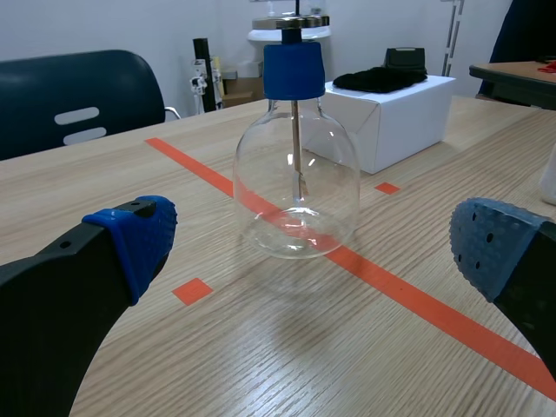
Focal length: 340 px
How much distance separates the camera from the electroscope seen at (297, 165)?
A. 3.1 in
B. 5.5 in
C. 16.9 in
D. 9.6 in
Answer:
D
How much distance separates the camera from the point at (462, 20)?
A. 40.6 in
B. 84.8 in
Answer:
B
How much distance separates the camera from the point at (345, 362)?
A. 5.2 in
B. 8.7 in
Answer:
B
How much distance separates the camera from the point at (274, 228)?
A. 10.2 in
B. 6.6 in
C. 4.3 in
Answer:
A
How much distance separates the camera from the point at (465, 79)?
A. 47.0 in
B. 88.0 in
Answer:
B
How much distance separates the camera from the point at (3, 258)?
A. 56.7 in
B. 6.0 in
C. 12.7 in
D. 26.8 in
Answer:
C
